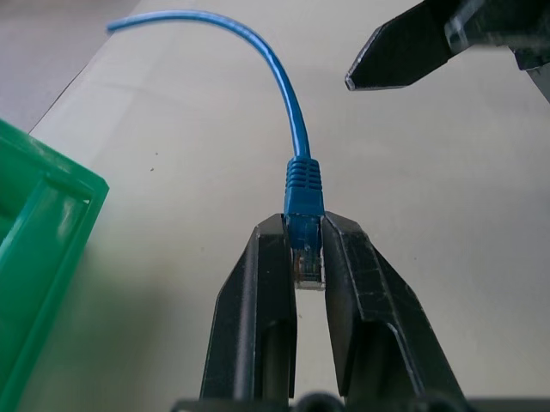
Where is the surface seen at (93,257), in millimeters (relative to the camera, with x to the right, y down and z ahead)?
(-97, 27, 180)

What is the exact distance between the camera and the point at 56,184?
0.472ft

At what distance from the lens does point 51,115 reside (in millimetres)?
251

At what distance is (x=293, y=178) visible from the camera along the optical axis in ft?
0.342

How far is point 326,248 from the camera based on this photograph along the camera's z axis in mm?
87

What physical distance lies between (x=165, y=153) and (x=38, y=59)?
0.168 m

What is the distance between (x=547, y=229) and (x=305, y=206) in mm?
171

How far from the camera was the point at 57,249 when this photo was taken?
0.464ft

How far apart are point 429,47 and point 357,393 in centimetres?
13.6

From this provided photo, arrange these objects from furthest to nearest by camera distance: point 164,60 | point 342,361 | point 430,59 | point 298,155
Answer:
point 164,60 > point 430,59 > point 298,155 > point 342,361

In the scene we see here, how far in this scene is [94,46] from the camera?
1.005ft

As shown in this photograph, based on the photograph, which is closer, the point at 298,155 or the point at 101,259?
the point at 298,155

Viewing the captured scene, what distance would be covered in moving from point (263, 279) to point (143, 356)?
110 mm

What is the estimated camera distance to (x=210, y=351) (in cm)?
6.0

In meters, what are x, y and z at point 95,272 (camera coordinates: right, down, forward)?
(-0.093, 0.034, 0.174)

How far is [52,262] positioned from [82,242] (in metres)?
0.017

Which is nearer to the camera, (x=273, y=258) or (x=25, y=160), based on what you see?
(x=273, y=258)

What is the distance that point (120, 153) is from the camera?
22.9 cm

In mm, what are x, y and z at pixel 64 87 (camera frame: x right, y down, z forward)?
(-166, -94, 264)

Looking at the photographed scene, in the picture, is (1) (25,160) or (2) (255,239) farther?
(1) (25,160)

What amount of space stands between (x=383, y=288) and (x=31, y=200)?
0.461 feet

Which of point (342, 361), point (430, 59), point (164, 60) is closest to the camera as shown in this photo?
point (342, 361)

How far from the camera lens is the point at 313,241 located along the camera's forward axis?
9.4 centimetres
